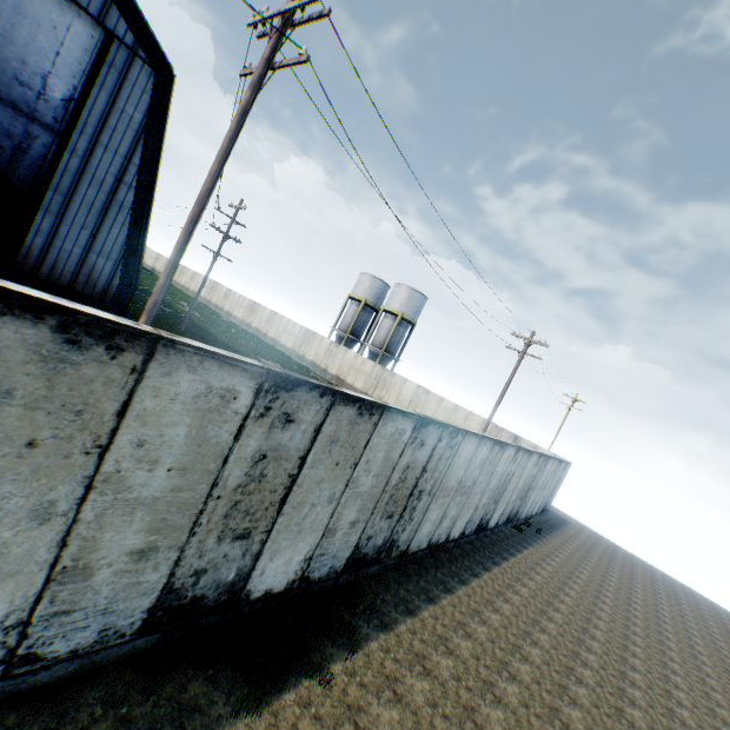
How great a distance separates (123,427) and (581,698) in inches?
397

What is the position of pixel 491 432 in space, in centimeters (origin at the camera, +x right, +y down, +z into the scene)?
(885, 475, 2643)

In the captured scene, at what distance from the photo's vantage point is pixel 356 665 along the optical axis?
5838 millimetres

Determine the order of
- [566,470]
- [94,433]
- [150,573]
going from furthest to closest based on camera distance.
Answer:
[566,470] → [150,573] → [94,433]

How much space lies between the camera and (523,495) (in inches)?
646

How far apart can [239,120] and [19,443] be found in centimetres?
671

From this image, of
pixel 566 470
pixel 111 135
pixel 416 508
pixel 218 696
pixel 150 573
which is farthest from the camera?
pixel 566 470

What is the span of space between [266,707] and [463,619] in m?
5.34

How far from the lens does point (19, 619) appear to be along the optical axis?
3.25 metres

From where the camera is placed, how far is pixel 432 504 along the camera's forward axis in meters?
9.19

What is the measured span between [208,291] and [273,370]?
54.8 m

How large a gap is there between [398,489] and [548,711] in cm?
471

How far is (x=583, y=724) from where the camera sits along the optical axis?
23.0ft

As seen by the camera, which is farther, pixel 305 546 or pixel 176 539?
pixel 305 546

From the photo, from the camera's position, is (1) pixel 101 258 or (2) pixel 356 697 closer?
(2) pixel 356 697

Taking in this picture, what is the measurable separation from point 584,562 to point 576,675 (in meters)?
11.2

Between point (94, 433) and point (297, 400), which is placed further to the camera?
point (297, 400)

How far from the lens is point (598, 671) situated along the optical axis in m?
9.04

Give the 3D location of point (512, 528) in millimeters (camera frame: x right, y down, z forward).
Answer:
(6840, 7559, 17496)

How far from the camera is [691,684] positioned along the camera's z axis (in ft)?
35.2

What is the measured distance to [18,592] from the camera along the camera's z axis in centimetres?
316

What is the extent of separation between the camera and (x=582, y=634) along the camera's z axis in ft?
34.6

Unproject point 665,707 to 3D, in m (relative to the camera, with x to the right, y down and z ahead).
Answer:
(7.11, 8.09, 8.95)
